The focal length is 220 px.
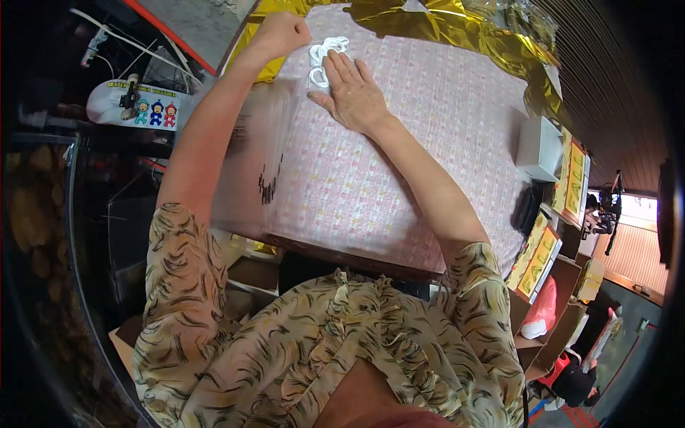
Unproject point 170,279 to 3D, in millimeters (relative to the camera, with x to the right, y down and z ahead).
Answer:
(-155, 62, 154)

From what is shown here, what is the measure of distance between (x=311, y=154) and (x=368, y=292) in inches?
9.37

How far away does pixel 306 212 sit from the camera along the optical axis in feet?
1.204

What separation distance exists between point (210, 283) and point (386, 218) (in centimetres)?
28.6

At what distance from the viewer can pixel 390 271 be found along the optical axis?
37.3cm

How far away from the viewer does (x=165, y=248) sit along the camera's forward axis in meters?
0.172

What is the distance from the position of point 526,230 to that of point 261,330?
0.521 meters

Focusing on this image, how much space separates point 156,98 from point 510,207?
1.283m

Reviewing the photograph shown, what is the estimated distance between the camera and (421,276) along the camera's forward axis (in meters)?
0.376

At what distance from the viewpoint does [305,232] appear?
0.369 metres

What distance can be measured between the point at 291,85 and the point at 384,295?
0.384 m

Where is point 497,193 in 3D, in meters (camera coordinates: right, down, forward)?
(0.324, -0.040, 0.361)

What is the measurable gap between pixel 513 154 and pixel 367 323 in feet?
1.458

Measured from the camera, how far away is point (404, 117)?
1.159 feet

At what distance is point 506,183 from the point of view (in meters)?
0.358

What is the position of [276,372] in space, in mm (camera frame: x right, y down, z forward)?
(-54, 139, 150)

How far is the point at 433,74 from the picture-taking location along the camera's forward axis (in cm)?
34.1

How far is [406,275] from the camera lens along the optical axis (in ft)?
1.232
